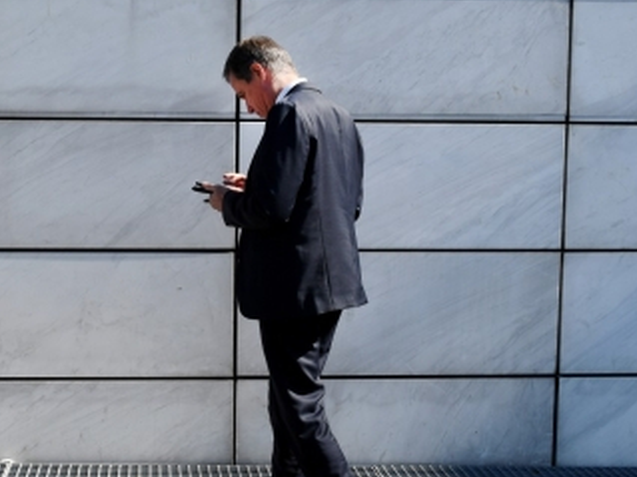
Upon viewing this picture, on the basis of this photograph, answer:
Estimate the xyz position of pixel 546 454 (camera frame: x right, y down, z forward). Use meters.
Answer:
(1.05, 1.00, 5.31)

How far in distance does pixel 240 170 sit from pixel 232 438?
1.22 meters

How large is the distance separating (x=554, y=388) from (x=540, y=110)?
50.3 inches

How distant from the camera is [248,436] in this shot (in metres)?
5.08

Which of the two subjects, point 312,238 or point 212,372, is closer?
point 312,238

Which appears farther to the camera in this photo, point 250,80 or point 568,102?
point 568,102

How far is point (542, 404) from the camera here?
17.3 feet

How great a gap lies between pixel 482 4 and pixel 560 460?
213 cm

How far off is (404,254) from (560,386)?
955 millimetres

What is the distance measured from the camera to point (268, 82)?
155 inches

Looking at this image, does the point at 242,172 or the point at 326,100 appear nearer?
the point at 326,100

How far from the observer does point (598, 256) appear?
5.25m

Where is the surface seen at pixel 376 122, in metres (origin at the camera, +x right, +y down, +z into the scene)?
(0.26, -0.52, 5.03)

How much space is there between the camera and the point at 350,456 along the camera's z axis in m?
5.15

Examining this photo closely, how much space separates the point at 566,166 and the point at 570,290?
0.57 meters

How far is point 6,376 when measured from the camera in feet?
16.1

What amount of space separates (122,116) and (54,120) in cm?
30

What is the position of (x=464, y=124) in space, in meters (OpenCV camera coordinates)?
(0.65, -0.52, 5.10)

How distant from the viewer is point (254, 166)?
12.4ft

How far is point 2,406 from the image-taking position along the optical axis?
4916 millimetres

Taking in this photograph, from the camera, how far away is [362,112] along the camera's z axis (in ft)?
16.5
